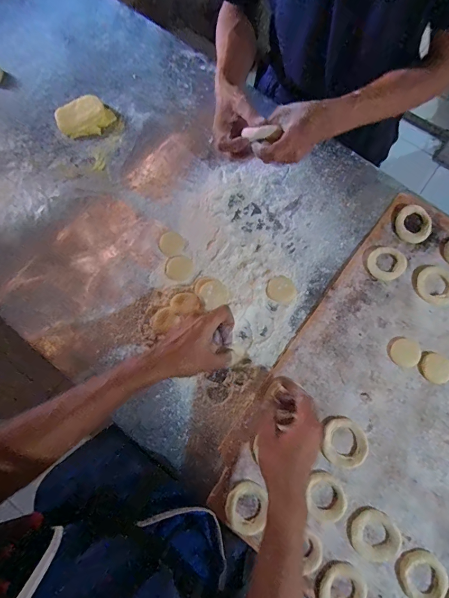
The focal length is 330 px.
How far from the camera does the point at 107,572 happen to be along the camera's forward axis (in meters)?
0.30

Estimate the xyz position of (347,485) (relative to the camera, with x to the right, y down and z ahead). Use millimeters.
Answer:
(177, 268, 458)

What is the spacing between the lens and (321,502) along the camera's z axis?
45.3 cm

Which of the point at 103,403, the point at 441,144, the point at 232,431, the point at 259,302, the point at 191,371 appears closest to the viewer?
the point at 103,403

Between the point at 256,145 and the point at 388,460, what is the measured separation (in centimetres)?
49.2

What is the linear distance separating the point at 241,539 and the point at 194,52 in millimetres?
888

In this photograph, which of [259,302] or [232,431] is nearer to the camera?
[232,431]

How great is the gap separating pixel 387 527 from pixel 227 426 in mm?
259

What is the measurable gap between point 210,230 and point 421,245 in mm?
359

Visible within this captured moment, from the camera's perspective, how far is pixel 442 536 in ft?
1.43

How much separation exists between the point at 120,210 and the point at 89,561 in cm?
51.0

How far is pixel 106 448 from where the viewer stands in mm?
466

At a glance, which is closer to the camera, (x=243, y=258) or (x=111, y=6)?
(x=243, y=258)

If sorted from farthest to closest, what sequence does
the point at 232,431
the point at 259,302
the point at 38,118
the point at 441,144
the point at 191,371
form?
the point at 441,144
the point at 38,118
the point at 259,302
the point at 232,431
the point at 191,371

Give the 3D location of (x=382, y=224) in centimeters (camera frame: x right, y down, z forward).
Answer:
(27.3, -12.7, 57.8)

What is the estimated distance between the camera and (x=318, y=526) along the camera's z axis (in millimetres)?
444

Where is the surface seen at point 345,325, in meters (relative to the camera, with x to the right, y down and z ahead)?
(0.196, 0.044, 0.531)

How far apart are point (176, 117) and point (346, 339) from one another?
0.52m

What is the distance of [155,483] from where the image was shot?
466 millimetres

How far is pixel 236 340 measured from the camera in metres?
0.53

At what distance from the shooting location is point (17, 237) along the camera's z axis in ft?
1.97

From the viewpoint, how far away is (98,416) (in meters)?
0.39
